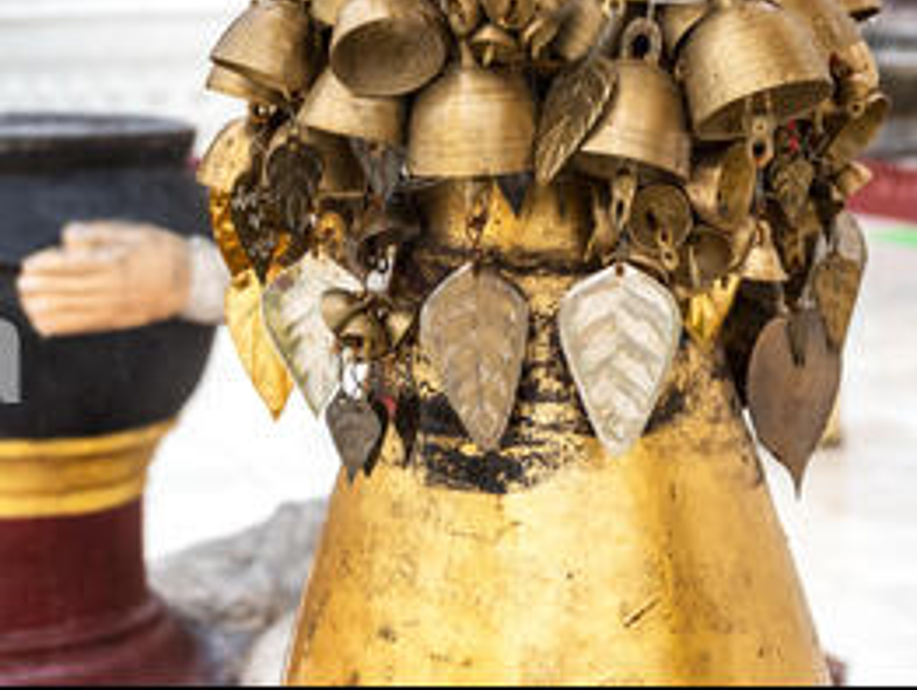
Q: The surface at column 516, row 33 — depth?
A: roughly 1.40 m
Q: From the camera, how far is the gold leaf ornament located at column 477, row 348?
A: roughly 1.39 m
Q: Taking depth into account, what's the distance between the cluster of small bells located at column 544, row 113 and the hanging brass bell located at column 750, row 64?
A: roughly 0.11 m
